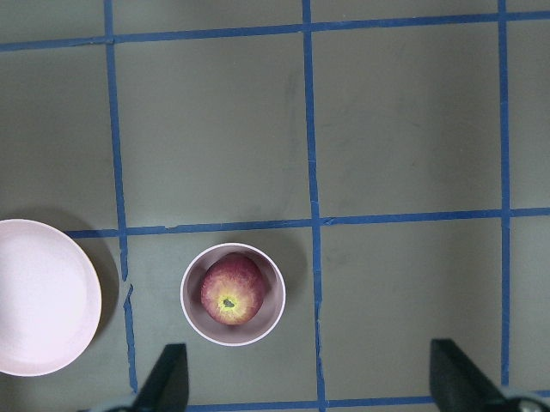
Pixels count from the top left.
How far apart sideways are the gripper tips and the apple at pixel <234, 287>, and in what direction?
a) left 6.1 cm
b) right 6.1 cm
a
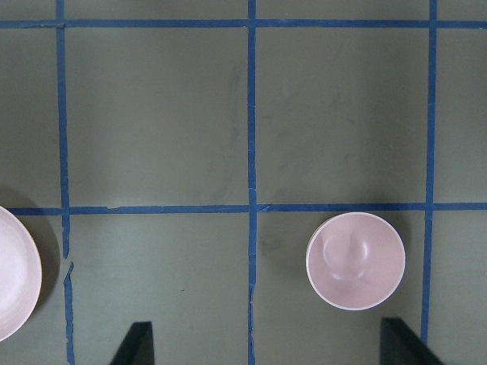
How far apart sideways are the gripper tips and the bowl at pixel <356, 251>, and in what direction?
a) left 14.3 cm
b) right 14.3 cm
b
